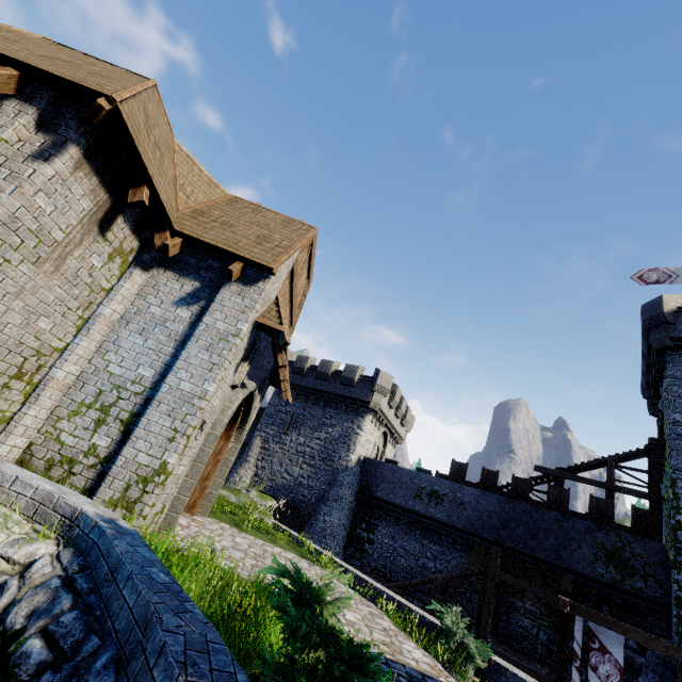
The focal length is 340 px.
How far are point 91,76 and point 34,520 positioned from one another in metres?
7.40

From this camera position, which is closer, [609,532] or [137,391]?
[137,391]

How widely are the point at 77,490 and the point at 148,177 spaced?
5867 millimetres

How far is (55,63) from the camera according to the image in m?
6.14

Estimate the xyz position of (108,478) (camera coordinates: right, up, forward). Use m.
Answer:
(-4.22, -2.50, 6.18)

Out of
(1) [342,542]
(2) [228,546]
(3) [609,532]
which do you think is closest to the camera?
(2) [228,546]

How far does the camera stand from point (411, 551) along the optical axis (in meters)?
22.6

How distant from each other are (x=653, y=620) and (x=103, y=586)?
77.9 feet

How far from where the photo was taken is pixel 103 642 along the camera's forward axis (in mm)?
2984

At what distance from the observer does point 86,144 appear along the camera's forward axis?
5.67 metres

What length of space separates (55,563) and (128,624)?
185cm

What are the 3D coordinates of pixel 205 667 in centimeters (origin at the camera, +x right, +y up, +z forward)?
(-91, -220, 229)

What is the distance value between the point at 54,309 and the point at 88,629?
5.42 m

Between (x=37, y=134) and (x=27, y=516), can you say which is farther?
(x=37, y=134)

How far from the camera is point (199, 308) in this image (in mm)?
7859

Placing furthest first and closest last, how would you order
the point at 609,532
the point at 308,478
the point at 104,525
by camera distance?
1. the point at 308,478
2. the point at 609,532
3. the point at 104,525

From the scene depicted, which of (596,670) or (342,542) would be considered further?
(342,542)

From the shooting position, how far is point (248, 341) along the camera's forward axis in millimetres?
8195

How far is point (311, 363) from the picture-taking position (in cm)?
3155

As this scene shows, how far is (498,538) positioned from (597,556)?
15.6 ft

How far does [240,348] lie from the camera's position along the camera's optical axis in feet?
25.4

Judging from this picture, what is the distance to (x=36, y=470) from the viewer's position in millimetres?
6254

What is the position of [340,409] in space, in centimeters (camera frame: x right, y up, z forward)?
(-4, -574, 2845)
